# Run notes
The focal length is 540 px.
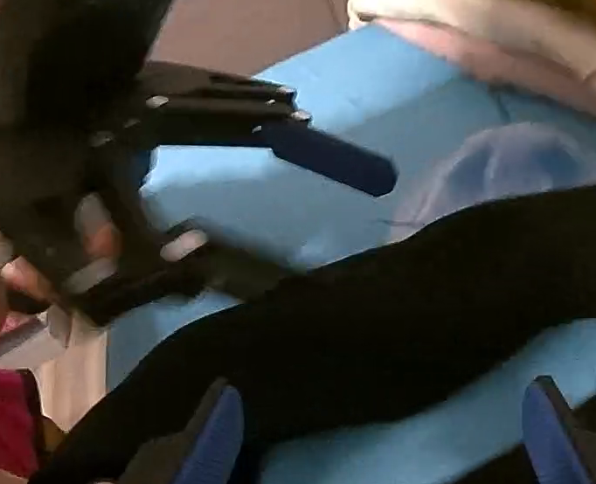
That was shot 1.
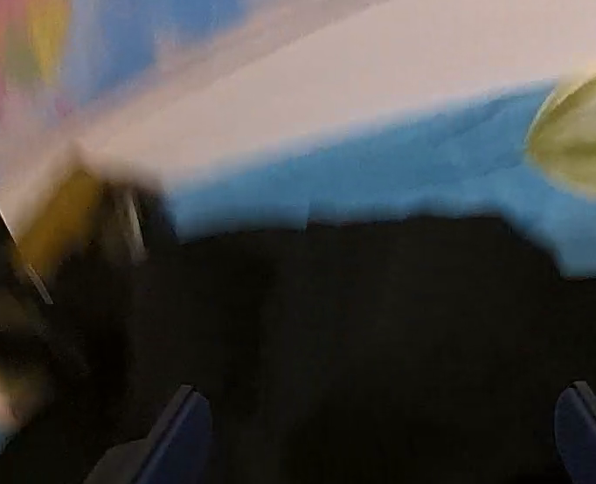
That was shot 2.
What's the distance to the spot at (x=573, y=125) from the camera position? 293 mm
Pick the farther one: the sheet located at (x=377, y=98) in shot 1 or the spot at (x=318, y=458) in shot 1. the sheet located at (x=377, y=98) in shot 1
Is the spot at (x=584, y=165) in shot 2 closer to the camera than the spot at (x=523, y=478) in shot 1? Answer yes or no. no
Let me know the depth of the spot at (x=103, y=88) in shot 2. 470 mm
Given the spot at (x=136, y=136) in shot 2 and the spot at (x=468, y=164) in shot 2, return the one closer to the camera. the spot at (x=468, y=164) in shot 2
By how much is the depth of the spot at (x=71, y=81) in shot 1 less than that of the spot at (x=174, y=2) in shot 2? 202 mm
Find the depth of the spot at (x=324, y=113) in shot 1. 388 mm
